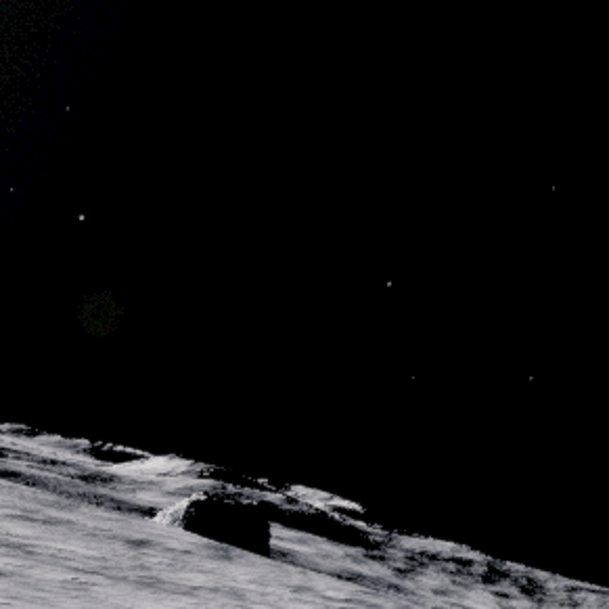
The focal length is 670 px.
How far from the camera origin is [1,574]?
743 inches

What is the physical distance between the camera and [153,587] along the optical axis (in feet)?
83.4

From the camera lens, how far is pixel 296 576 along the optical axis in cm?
4845

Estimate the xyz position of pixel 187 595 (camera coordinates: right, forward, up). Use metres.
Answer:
(-4.89, 25.72, -12.28)

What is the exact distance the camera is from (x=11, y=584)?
17704 mm

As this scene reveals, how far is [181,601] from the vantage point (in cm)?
2362

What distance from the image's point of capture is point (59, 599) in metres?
17.6

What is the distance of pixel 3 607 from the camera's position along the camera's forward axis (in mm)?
14503

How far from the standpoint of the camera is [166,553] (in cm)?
4138

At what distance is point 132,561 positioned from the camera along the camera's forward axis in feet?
105
